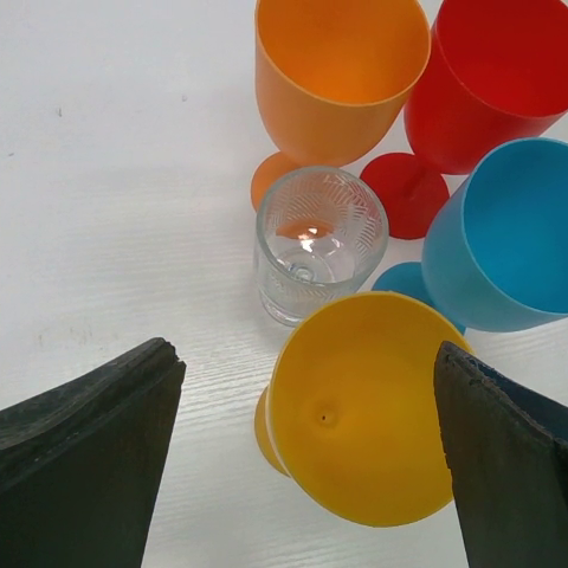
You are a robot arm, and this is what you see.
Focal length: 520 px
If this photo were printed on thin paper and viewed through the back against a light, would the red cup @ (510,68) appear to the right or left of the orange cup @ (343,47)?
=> Left
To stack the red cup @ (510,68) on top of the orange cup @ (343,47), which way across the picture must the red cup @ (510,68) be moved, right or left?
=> Left
